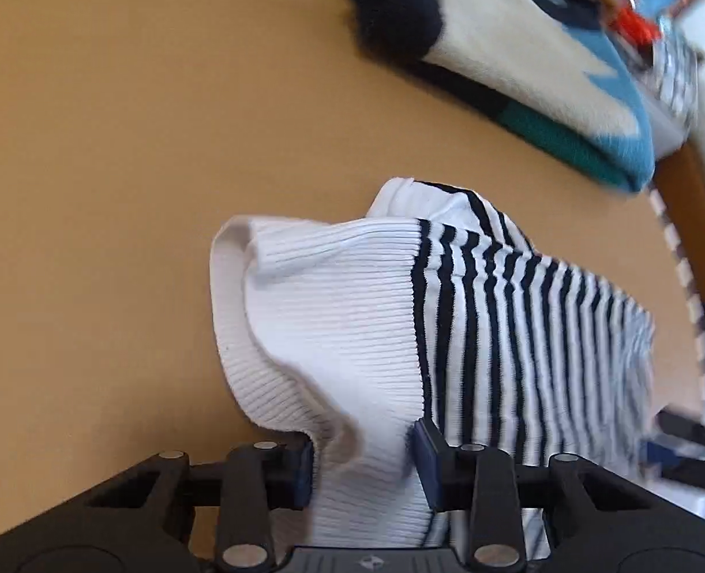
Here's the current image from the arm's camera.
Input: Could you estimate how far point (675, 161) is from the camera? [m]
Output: Roughly 1.055 m.
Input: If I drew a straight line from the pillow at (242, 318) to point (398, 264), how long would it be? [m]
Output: The camera can't see the pillow from here.
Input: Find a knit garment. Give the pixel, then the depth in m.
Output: (483, 322), 0.194 m
